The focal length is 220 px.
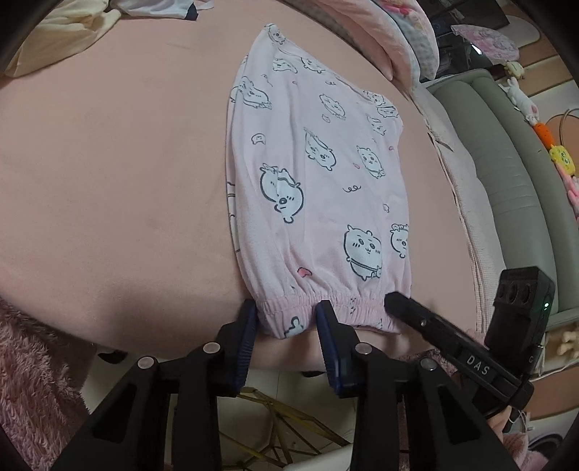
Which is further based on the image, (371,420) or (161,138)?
(161,138)

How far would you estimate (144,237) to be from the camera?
0.10 metres

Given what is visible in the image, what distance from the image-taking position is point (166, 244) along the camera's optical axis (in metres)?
0.10

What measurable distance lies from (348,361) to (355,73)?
49.0cm

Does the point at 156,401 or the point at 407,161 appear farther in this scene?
the point at 407,161

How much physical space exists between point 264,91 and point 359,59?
20.47 inches

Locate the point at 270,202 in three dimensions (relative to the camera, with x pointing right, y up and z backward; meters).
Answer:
(-0.008, 0.025, -0.124)

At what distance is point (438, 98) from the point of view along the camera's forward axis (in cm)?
97.6

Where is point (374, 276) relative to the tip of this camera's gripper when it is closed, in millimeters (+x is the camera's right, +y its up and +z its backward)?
(67, 12, -28)

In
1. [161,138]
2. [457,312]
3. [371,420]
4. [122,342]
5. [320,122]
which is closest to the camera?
[371,420]

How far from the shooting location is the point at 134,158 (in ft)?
0.34

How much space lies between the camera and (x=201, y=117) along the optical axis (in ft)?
0.43

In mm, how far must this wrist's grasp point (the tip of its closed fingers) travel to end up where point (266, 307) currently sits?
25

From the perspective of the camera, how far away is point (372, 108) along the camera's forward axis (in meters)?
0.27

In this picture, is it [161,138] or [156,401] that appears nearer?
[156,401]

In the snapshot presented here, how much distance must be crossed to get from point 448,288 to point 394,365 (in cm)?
33.8

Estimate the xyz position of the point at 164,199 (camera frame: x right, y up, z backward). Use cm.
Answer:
(-6.6, 2.6, -10.9)

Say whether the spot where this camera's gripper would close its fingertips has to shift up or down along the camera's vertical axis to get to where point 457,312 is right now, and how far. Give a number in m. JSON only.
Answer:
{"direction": "down", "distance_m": 0.086}

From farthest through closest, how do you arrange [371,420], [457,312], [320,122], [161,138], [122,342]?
[457,312]
[320,122]
[161,138]
[122,342]
[371,420]

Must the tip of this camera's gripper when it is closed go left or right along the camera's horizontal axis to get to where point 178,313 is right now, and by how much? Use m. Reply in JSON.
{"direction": "left", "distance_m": 0.052}

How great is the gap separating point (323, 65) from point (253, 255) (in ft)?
1.05

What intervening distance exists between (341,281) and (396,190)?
14.1cm

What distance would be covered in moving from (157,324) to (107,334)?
0.03 m

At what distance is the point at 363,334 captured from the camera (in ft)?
0.49

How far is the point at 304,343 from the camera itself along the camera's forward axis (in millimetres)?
128

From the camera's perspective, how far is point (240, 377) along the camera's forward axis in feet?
0.22

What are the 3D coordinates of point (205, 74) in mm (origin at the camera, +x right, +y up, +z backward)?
(-69, 147, -142)
